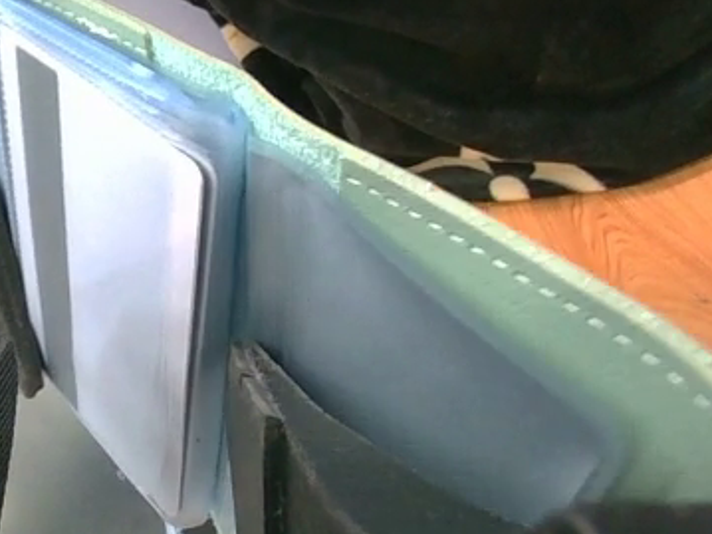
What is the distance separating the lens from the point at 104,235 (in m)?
0.145

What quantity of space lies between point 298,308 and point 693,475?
5.4 centimetres

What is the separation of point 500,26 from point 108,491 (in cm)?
38.8

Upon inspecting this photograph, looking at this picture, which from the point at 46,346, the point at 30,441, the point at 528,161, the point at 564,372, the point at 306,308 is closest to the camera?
the point at 564,372

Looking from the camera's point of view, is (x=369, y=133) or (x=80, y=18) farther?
(x=369, y=133)

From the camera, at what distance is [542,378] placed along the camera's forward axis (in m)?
0.109

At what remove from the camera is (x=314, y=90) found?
0.596 metres

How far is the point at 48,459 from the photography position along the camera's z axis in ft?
2.005

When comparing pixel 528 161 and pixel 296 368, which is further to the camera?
pixel 528 161

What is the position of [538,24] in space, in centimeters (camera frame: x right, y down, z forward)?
(9.2, -12.8, 47.9)

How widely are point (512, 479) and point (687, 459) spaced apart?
23 millimetres

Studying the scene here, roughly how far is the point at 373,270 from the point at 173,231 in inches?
1.27

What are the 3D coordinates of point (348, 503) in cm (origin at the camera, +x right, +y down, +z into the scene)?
(-0.1, 2.1, 8.0)

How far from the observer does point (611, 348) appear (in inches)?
4.09

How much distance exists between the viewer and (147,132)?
0.400 ft

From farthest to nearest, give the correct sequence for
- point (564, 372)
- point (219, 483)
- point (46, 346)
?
1. point (46, 346)
2. point (219, 483)
3. point (564, 372)

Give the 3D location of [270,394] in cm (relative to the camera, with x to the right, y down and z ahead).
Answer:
(-1.2, 1.7, 11.5)

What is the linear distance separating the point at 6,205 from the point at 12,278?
1.7 centimetres

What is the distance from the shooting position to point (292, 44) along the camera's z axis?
21.42 inches

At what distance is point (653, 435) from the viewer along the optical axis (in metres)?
0.104

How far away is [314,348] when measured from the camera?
13.1 cm

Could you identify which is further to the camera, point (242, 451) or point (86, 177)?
point (86, 177)

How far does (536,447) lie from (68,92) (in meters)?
0.087
